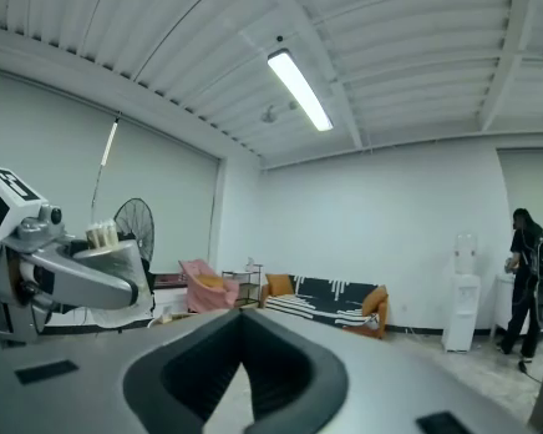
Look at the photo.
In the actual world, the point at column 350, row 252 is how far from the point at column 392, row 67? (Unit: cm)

245 centimetres

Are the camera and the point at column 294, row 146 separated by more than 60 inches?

Yes

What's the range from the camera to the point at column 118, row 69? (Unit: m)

1.38 metres

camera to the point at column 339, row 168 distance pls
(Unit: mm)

3131 millimetres

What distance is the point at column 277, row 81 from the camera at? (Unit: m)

1.87 metres

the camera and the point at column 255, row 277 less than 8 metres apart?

Yes

